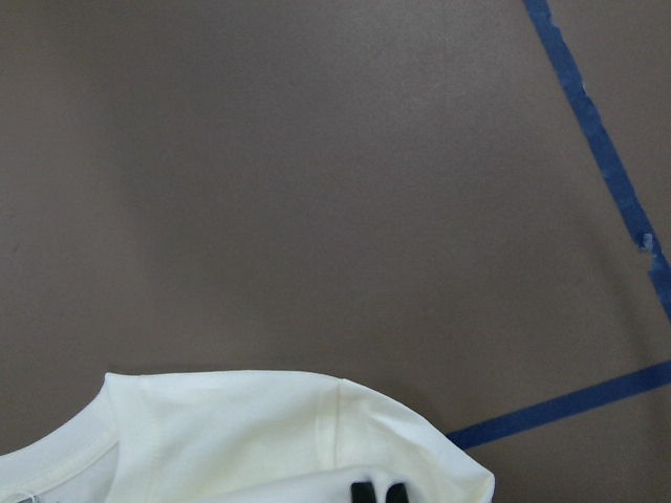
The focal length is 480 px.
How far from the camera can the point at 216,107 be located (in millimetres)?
275

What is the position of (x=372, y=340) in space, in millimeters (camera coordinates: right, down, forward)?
(19, 47, 251)

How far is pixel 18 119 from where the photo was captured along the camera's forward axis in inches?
11.91

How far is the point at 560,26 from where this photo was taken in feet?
0.784

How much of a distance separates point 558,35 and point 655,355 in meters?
0.161

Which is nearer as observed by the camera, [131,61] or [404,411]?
[404,411]

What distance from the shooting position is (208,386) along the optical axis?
0.264 metres

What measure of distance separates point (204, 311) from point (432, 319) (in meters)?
0.125

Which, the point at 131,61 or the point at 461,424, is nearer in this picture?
the point at 461,424

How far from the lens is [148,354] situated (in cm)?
27.6

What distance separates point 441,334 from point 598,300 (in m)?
0.075

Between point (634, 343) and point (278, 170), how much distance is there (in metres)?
0.196

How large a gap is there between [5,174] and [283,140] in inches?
7.17

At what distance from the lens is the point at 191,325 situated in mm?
272

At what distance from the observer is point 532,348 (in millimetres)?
235

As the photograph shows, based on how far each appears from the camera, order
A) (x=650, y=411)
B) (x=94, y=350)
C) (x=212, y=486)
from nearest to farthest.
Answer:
1. (x=650, y=411)
2. (x=212, y=486)
3. (x=94, y=350)

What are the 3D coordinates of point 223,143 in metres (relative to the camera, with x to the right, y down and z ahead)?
(-0.064, -0.060, 0.273)

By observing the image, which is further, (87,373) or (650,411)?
(87,373)

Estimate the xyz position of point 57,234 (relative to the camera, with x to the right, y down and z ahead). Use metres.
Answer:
(-0.169, -0.010, 0.293)

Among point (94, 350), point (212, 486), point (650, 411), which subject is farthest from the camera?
point (94, 350)

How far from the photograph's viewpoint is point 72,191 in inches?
11.49

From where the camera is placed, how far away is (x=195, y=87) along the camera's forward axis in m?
0.278

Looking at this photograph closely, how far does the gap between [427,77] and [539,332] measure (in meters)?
0.140
